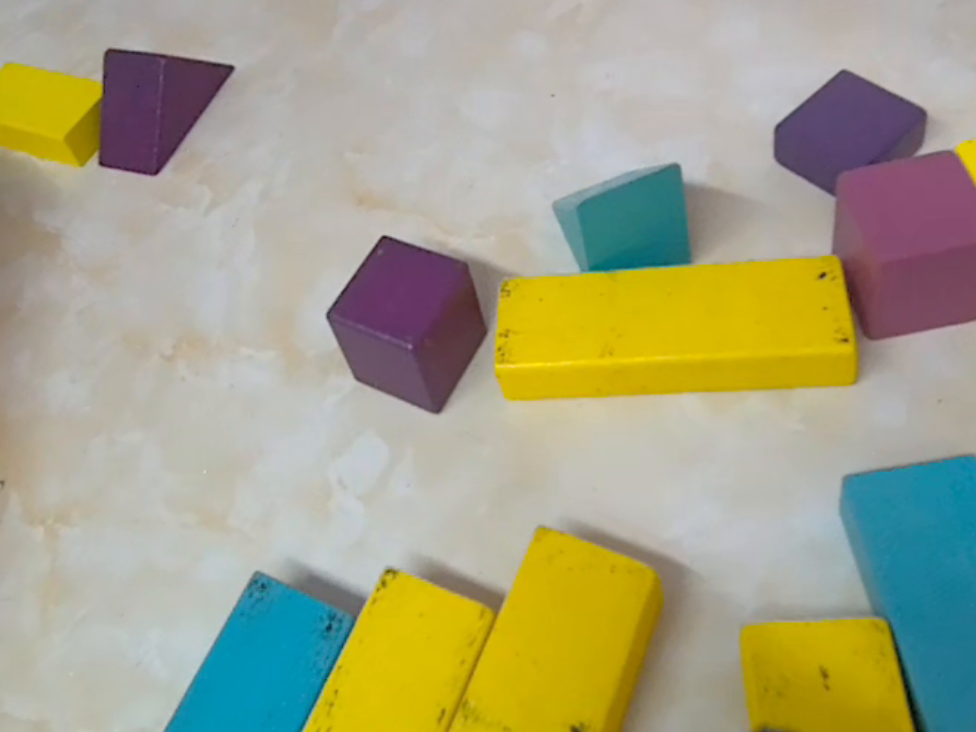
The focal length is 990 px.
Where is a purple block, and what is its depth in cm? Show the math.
Position in the image: (404, 317)
Edge pixels: (349, 283), (471, 358)
Apparent size = √((471 − 349)² + (358 − 283)²) = 143 px
Real size ≈ 3.8 cm
Depth = focal length × real size / apparent size = 990 × 3.8 / 143 = 26.3 cm
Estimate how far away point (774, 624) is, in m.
0.205
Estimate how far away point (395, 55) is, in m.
0.378
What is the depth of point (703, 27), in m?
0.351
